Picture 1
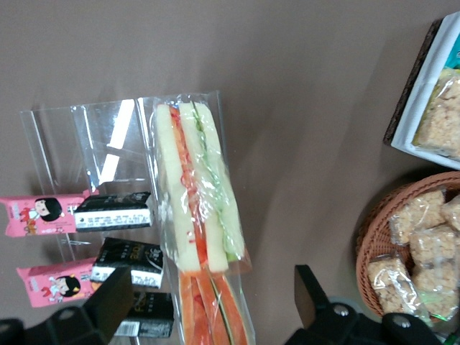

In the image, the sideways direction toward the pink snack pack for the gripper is left.
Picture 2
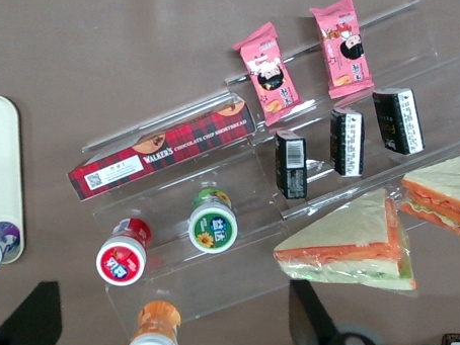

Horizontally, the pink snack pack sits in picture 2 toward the right.
